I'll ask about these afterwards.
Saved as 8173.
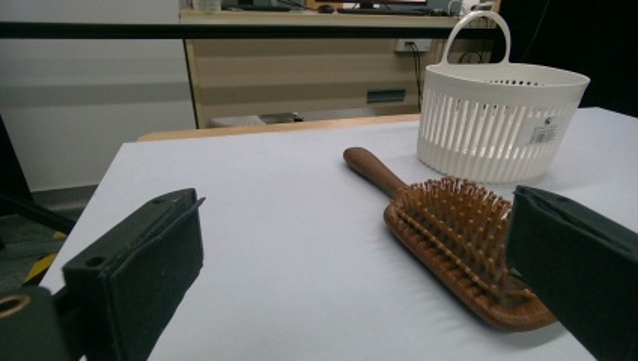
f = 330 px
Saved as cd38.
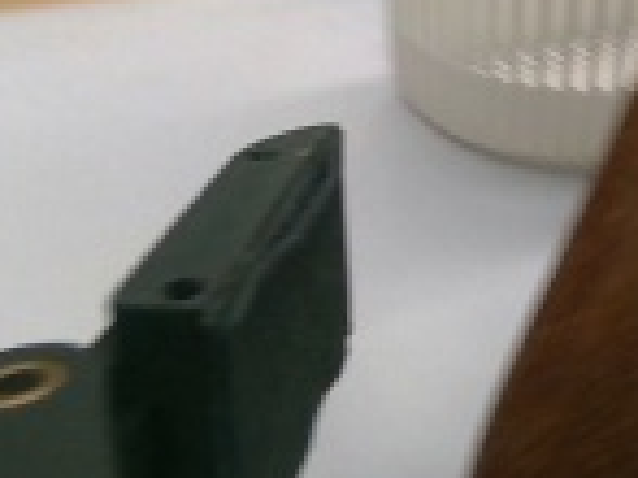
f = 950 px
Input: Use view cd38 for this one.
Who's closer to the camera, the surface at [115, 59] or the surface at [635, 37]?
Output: surface at [635, 37]
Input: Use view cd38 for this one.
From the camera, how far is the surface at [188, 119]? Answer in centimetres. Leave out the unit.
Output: 33.5
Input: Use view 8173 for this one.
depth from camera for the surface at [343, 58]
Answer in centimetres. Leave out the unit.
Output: 146.7
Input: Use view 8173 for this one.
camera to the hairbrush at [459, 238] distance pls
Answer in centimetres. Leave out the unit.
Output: 20.1
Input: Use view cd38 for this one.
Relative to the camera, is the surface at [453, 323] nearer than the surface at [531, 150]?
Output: yes
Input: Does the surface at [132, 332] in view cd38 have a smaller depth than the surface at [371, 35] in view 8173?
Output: yes
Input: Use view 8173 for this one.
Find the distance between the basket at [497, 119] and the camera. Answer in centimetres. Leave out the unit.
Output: 29.4
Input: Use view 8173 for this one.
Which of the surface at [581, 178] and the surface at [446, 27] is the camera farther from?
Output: surface at [446, 27]
